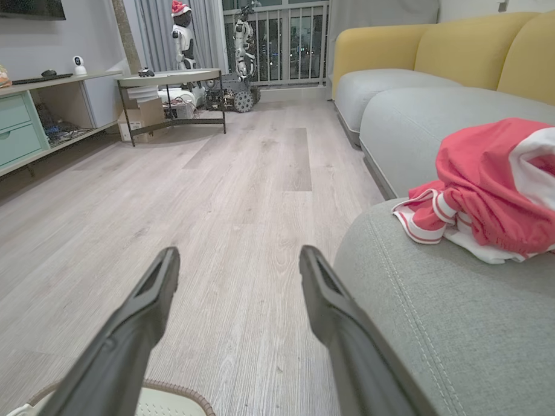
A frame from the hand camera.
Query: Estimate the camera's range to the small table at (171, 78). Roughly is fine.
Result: 7 ft
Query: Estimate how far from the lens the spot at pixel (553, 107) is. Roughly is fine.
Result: 3 ft
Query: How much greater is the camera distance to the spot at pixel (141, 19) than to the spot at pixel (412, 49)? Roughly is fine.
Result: 2 ft
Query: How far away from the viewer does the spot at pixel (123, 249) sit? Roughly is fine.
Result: 3 ft
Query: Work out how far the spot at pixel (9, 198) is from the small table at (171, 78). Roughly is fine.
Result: 4 ft
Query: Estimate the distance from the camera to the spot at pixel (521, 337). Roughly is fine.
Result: 1 ft
